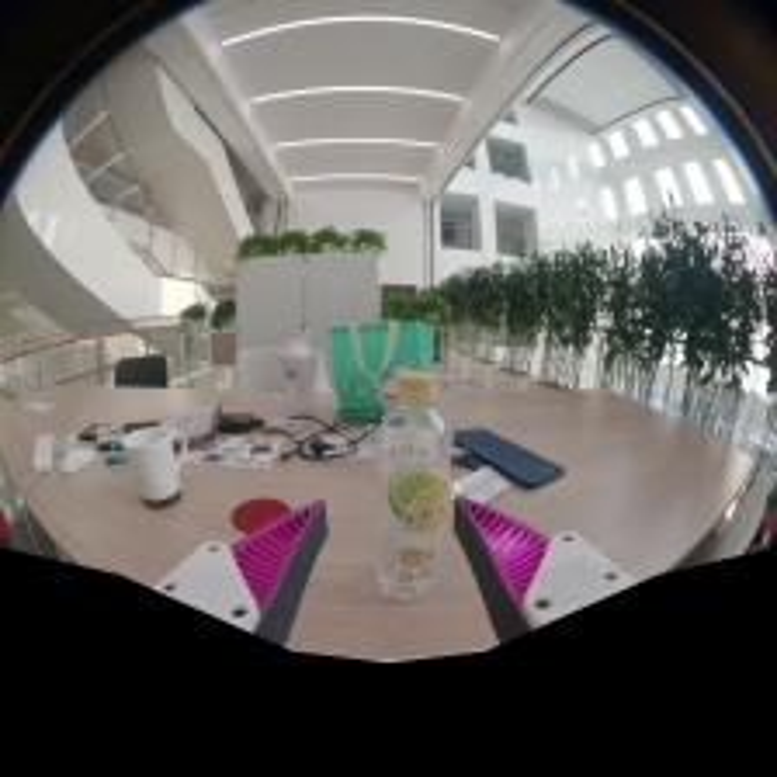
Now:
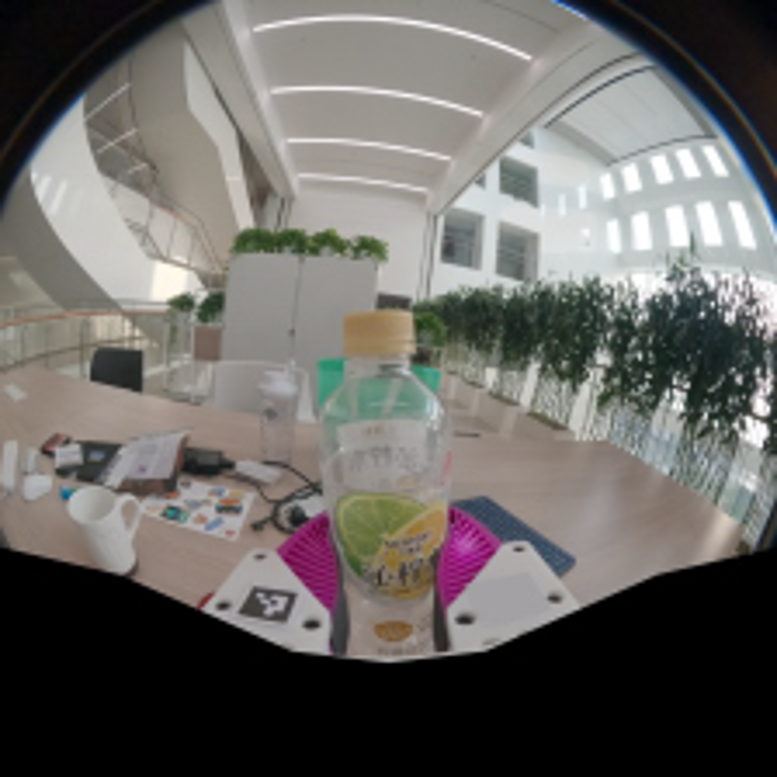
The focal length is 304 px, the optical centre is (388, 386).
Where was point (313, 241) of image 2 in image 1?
[314, 239]
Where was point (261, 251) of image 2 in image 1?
[265, 255]
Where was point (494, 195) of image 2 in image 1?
[486, 176]
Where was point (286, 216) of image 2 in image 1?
[284, 219]
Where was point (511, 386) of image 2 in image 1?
[521, 358]
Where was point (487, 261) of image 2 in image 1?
[487, 242]
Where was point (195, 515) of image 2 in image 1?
[232, 456]
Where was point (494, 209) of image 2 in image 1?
[487, 190]
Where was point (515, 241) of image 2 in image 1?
[512, 218]
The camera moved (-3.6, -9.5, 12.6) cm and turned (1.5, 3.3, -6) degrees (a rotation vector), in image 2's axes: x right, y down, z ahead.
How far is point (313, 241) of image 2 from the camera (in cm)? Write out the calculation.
In image 1: (314, 239)
Lens distortion: too large to triangulate
Depth by eye ≈ 290.0 cm
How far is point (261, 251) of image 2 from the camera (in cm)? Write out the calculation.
In image 1: (265, 255)
Lens distortion: too large to triangulate
Depth by eye ≈ 277.0 cm
